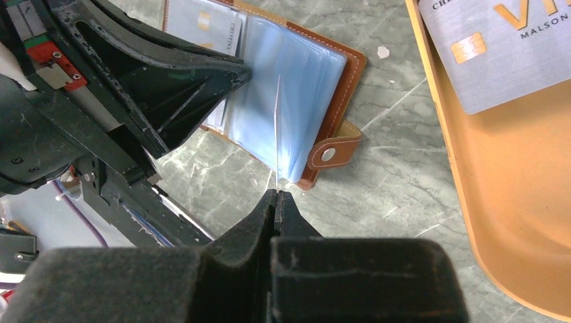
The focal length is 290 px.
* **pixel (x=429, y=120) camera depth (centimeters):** 16.5
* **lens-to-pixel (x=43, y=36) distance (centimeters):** 10.1
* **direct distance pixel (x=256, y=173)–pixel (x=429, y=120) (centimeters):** 13.8
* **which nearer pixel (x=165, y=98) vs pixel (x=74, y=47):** pixel (x=74, y=47)
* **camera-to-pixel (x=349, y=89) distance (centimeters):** 17.5
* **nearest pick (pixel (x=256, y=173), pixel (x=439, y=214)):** pixel (x=439, y=214)
